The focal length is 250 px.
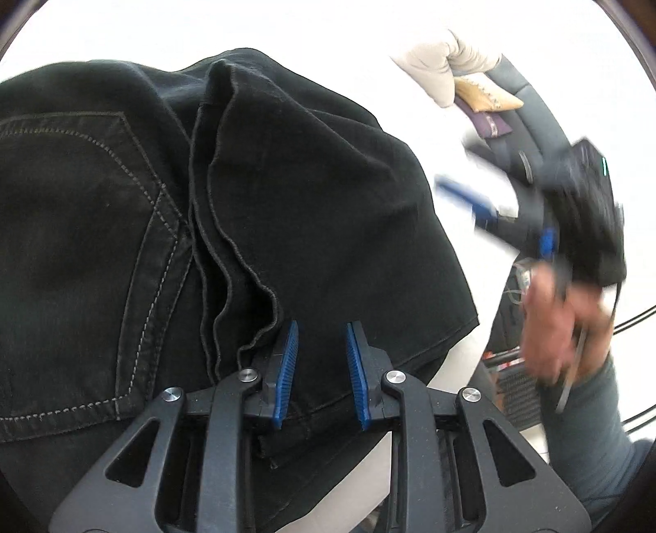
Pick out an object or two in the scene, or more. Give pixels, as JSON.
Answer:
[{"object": "white bed", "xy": [122, 29]}, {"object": "stitched back pocket", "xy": [82, 254]}]

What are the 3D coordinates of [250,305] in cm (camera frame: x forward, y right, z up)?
(10.1, -2.9, -1.6)

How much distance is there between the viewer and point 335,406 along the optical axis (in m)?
0.112

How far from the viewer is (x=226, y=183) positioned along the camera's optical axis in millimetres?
100

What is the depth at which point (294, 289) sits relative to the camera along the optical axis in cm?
11.5

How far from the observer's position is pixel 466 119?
88.3cm

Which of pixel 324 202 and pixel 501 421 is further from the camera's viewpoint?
pixel 324 202

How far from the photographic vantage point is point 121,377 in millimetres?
64

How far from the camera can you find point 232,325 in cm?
9.6

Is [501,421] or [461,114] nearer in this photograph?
[501,421]

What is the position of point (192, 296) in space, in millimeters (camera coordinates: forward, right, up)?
(92, -52, -12)

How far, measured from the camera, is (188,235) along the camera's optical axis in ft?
0.307

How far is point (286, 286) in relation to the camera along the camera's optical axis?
0.367 feet

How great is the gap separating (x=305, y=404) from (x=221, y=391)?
5.3 cm

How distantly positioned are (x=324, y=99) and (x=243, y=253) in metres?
0.151

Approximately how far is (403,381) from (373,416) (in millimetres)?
16

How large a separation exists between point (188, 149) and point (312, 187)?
0.064 meters

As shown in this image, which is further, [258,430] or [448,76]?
[448,76]
